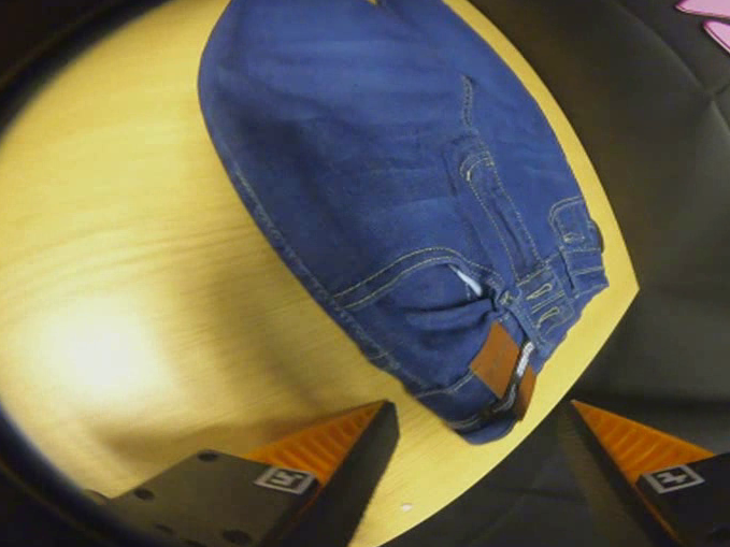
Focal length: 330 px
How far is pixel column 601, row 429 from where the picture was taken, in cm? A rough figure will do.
8 centimetres.
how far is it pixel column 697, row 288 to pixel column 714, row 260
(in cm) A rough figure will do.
6 centimetres.
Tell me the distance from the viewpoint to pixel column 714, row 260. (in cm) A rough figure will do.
23 centimetres.
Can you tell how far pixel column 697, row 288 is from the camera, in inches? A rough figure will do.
11 inches.
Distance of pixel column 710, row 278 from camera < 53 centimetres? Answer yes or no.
Yes.
